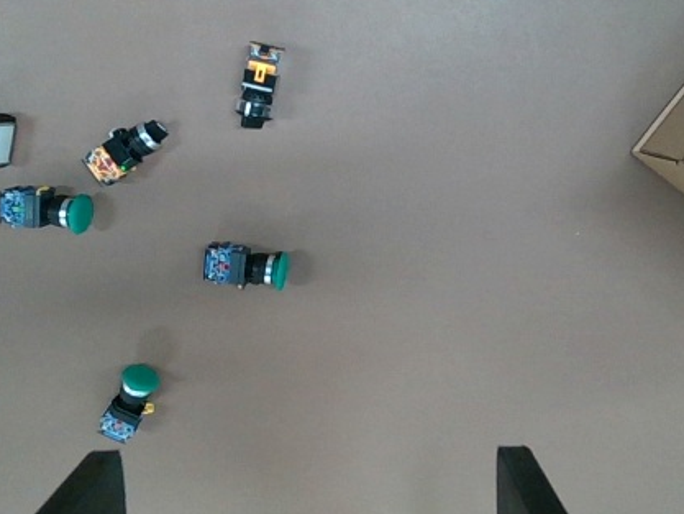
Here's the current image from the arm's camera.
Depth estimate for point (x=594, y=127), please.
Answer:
Point (x=594, y=127) sits about 59.5 centimeters away.
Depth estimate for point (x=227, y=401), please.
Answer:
Point (x=227, y=401) sits about 68.6 centimeters away.
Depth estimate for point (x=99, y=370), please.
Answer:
Point (x=99, y=370) sits about 67.9 centimeters away.
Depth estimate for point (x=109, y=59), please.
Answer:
Point (x=109, y=59) sits about 58.5 centimeters away.
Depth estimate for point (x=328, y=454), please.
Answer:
Point (x=328, y=454) sits about 70.2 centimeters away.
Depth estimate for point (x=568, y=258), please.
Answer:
Point (x=568, y=258) sits about 63.3 centimeters away.
